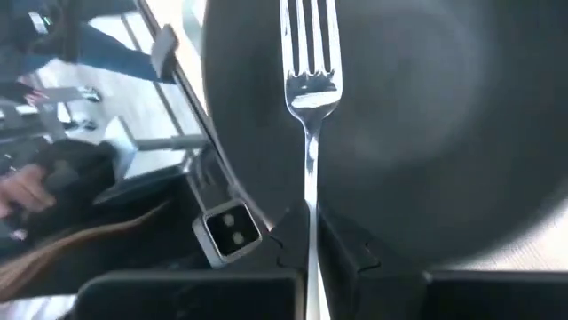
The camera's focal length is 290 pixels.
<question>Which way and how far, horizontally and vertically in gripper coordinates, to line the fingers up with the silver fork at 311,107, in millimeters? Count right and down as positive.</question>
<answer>(-1, -37)</answer>
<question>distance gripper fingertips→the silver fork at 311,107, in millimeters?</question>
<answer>40</answer>
